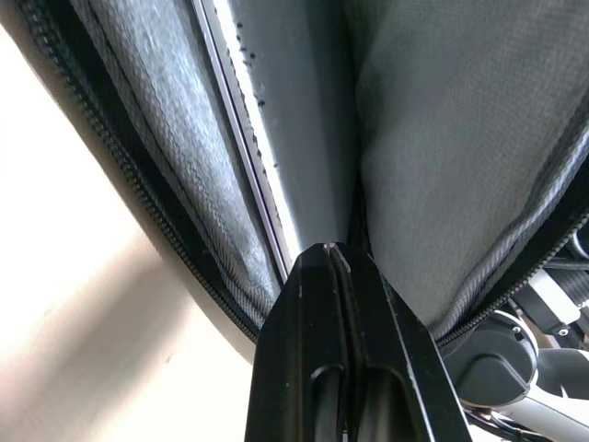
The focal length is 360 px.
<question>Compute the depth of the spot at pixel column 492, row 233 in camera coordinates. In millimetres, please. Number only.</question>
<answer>80</answer>
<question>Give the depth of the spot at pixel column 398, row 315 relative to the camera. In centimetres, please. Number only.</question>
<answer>6.8</answer>
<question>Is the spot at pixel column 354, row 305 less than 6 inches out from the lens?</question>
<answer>Yes</answer>
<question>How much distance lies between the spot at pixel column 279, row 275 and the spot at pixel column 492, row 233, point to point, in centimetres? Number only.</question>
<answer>5.2</answer>
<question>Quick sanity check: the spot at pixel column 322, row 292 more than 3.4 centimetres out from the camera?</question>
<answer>Yes</answer>
